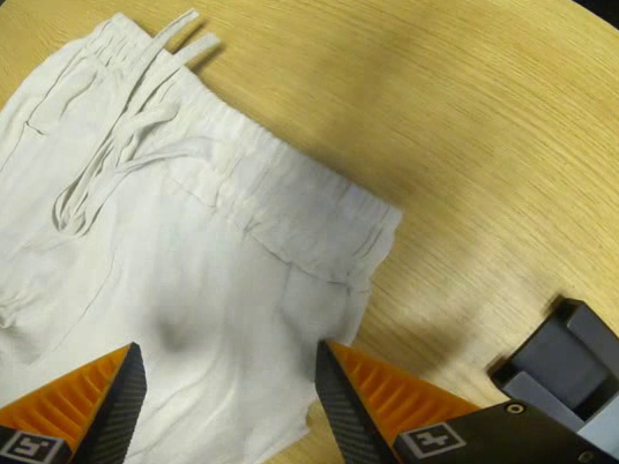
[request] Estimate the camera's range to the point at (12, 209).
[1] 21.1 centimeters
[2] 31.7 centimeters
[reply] [1]
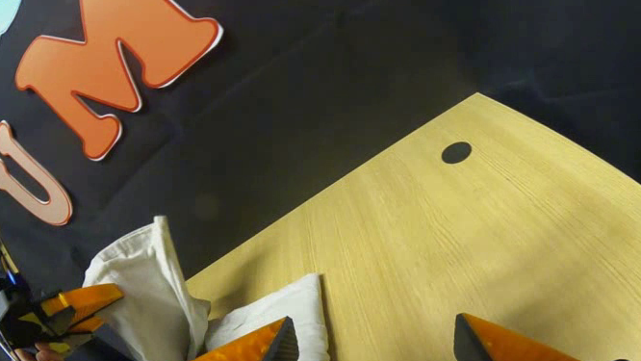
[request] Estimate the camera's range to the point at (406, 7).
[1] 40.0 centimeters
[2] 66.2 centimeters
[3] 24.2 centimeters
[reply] [1]
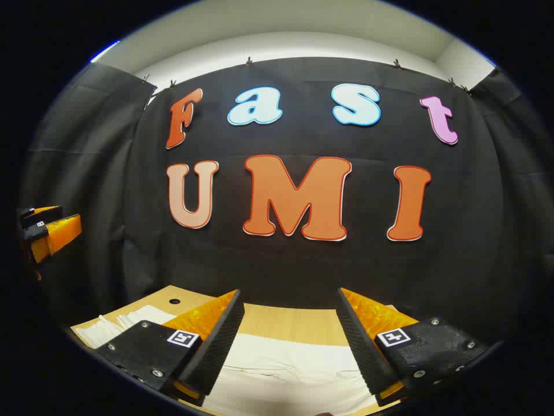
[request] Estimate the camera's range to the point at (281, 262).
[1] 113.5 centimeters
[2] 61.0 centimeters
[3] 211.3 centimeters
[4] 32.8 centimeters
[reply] [2]
